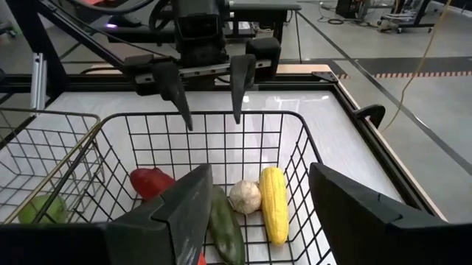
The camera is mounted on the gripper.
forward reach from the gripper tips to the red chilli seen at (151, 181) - 191 mm.
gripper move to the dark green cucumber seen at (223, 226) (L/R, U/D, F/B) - Left by 30 mm, then down by 168 mm, then forward by 155 mm.
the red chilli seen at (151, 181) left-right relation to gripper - Left.
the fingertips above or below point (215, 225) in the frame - Above.
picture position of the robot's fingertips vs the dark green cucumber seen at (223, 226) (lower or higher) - Higher.
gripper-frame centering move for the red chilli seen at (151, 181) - Left by 131 mm, then down by 122 mm.
